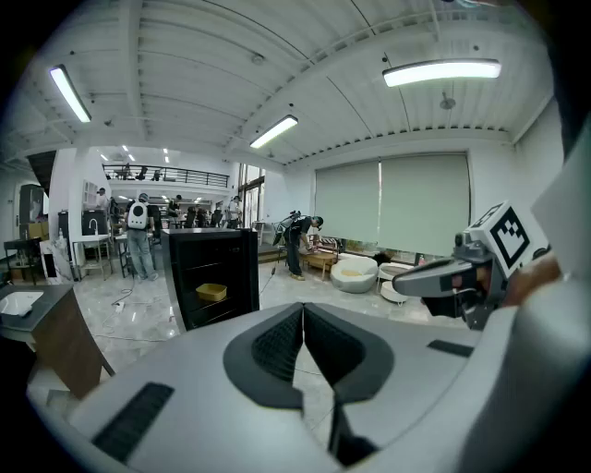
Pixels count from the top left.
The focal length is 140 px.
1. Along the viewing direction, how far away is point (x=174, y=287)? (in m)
Approximately 0.42 m
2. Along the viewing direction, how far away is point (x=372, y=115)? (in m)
Approximately 1.69 m
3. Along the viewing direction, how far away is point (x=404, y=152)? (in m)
Approximately 2.15 m
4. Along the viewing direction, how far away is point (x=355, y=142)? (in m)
Approximately 2.57 m
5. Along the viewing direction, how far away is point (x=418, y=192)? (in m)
Approximately 2.10 m
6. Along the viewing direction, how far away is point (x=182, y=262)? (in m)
Approximately 0.60 m
